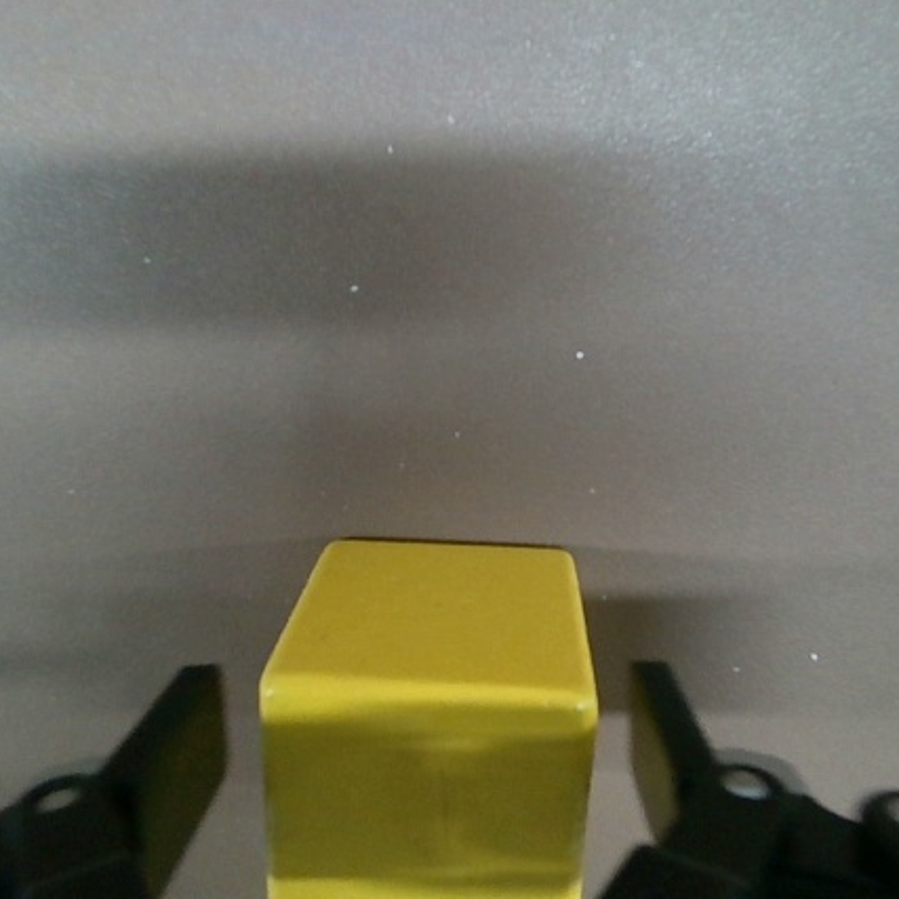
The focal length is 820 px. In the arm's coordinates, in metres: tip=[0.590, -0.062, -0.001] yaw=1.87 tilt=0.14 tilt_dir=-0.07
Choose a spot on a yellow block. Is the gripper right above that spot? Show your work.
Yellow block: at (428, 700)
Going straight down, the gripper lands at: (427, 693)
Gap right in the image ~ 0.005 m
Gap up in the image ~ 0.025 m
Image right, in the arm's axes = (cos(yaw), sin(yaw)) = (cos(1.87), sin(1.87)) = (-0.295, 0.956)
Image up, in the arm's axes = (-sin(yaw), cos(yaw)) = (-0.956, -0.295)
Move = gap right * image right + gap up * image up = 0.005 * (-0.295, 0.956) + 0.025 * (-0.956, -0.295) = (-0.025, -0.003) m
Goal = tip + move = (0.590, -0.062) + (-0.025, -0.003) = (0.565, -0.065) m
Length of the move = sqrt((-0.025)**2 + (-0.003)**2) = 0.025 m
Lined up (within 0.02 m)? 0.025 >= 0.02, so no
